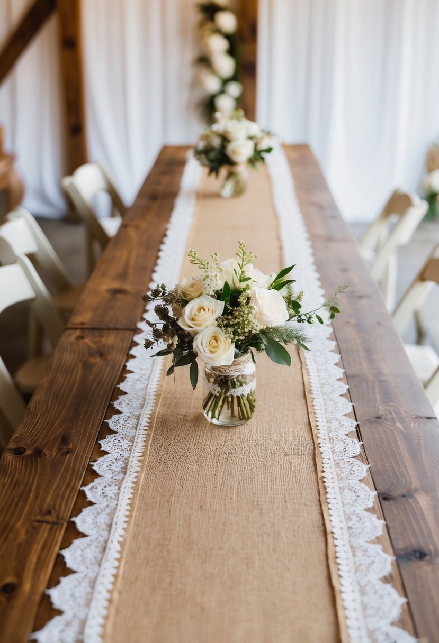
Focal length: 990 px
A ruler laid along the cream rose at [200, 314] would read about 0.08 m.
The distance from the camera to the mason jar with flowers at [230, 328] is 1.50 m.
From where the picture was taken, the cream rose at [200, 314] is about 1.49 m away.
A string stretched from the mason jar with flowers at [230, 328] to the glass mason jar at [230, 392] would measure 0.16 m.
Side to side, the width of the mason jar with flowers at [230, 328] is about 0.26 m.
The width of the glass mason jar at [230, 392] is 0.09 m.
